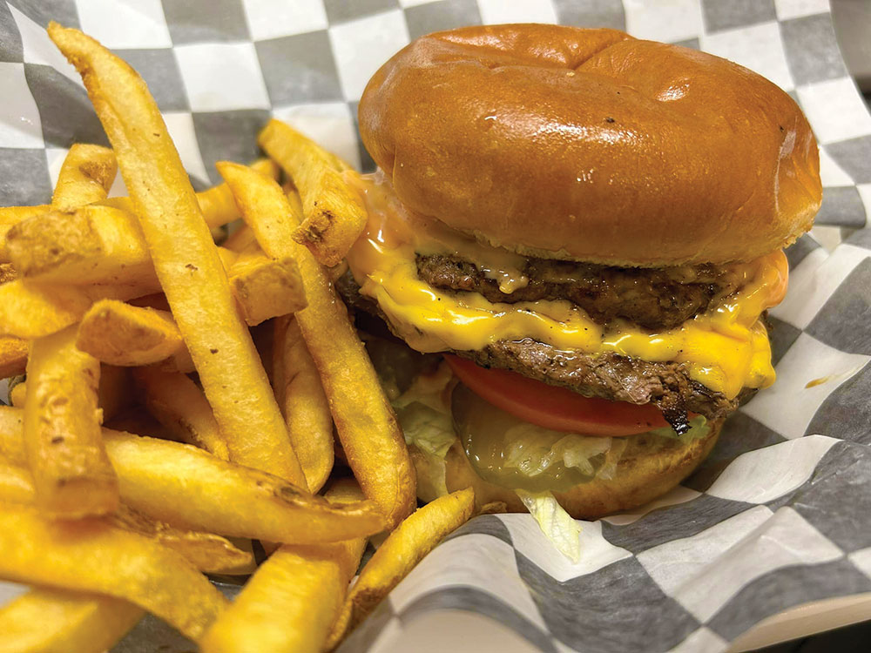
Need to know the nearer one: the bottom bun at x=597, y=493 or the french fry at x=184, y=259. The french fry.
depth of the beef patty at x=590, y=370 22.2 cm.
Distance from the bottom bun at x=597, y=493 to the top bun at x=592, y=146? 9.2 cm.
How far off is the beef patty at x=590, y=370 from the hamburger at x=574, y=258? 2.6 cm.
